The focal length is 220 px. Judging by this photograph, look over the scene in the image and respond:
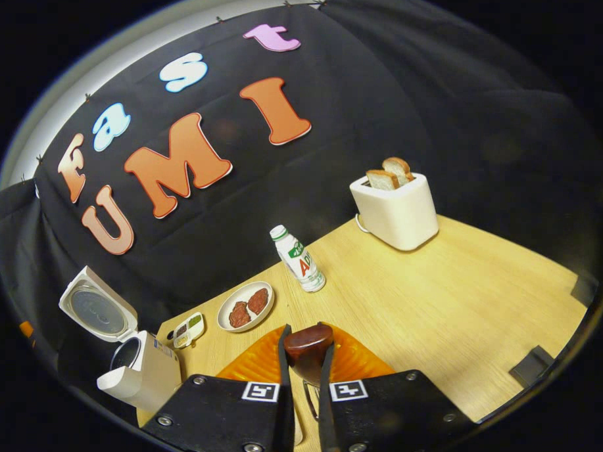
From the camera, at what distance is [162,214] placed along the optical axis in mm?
670

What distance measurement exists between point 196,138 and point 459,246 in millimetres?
825

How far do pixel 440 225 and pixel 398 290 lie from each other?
0.729 ft

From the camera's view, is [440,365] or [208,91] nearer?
[440,365]

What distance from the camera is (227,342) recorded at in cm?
43.0

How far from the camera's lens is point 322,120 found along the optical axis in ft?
2.15

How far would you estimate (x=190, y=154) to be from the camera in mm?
617

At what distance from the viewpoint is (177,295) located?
806mm

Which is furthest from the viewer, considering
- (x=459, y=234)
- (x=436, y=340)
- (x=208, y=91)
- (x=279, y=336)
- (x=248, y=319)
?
(x=208, y=91)

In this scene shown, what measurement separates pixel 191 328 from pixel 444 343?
27.61 inches

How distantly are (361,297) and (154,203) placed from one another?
772mm

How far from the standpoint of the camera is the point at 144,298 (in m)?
0.80

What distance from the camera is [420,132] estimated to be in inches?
27.68

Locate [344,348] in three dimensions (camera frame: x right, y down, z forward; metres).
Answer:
(0.025, 0.079, 0.099)

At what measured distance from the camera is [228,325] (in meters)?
0.48

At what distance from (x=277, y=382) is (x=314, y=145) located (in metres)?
0.74

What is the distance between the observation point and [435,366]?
0.542ft

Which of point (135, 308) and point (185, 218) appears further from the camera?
point (135, 308)

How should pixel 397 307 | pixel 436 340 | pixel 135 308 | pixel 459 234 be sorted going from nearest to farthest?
1. pixel 436 340
2. pixel 397 307
3. pixel 459 234
4. pixel 135 308

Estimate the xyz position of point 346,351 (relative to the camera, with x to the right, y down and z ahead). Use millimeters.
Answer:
(25, 80, 97)

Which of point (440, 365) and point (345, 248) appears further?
point (345, 248)

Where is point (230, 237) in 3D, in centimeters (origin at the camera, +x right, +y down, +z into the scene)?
(-26.5, 4.8, 75.2)

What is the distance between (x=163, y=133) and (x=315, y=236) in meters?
0.74
